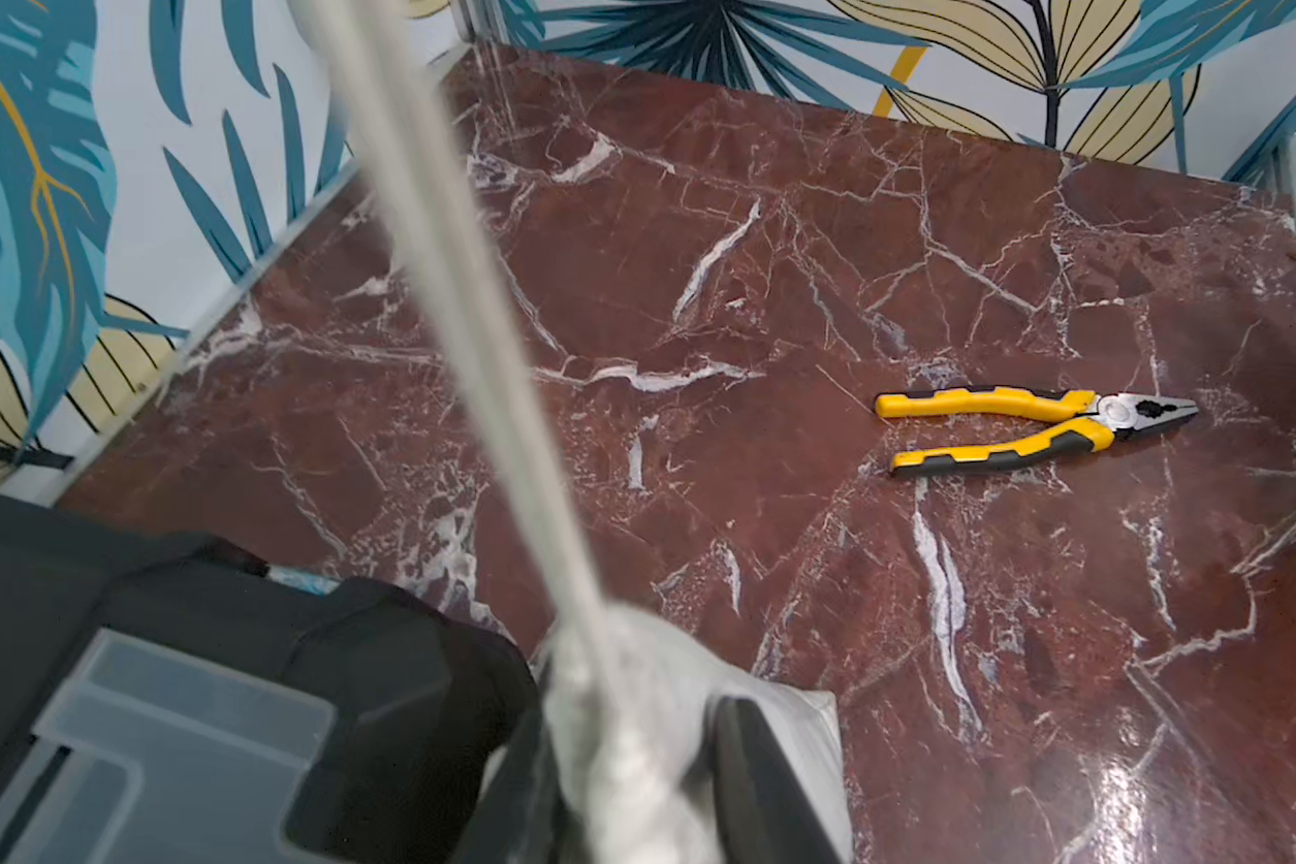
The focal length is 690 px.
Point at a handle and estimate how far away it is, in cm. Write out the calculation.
Location: (1084, 435)
Edges: (889, 474), (1112, 431)
Span in the image = √((1112 - 889)² + (474 - 431)²) = 227 px
Actual span ≈ 12.6 cm
Distance = focal length × actual span / span in the image = 690 × 12.6 / 227 = 38.3 cm
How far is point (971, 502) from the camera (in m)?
0.397
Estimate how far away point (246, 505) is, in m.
0.436
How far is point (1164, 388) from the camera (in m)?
0.427
